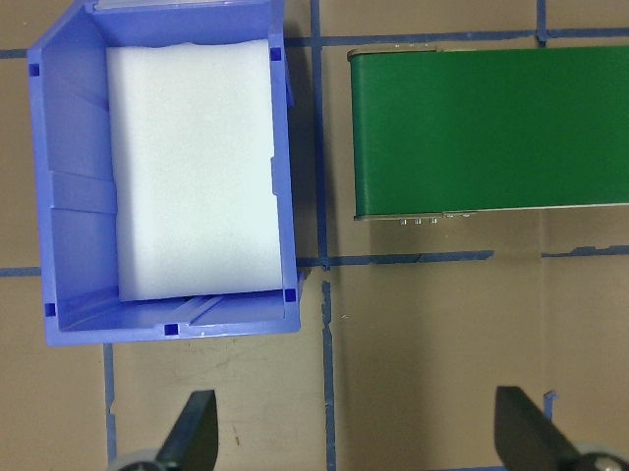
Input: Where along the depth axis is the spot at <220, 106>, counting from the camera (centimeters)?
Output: 45.3 centimeters.
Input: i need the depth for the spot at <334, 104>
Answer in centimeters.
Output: 48.8 centimeters.
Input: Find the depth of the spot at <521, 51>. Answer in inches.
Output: 16.4 inches.
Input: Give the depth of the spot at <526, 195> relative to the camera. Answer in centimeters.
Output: 41.9 centimeters.
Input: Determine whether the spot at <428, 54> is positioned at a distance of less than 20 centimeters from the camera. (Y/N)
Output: N.
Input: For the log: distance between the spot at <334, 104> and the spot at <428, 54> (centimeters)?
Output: 11.3 centimeters.
